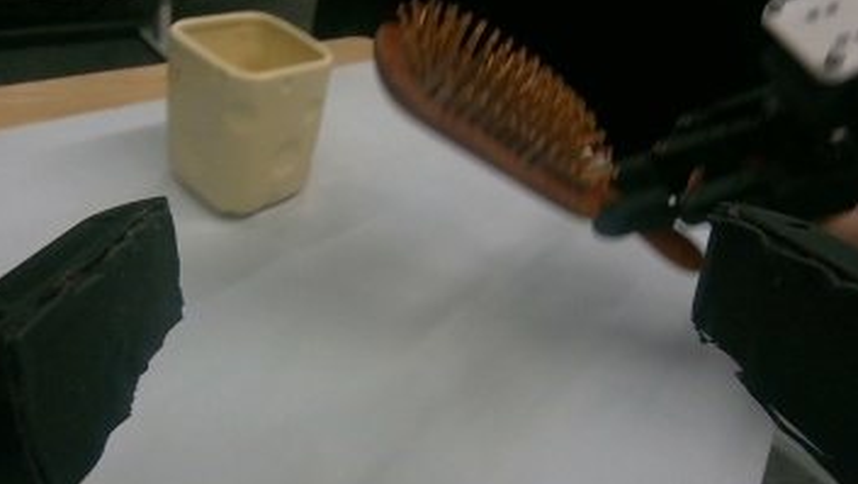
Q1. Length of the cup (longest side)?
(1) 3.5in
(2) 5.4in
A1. (2)

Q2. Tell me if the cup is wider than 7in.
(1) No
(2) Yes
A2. (1)

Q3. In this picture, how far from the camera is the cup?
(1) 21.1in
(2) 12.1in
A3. (2)

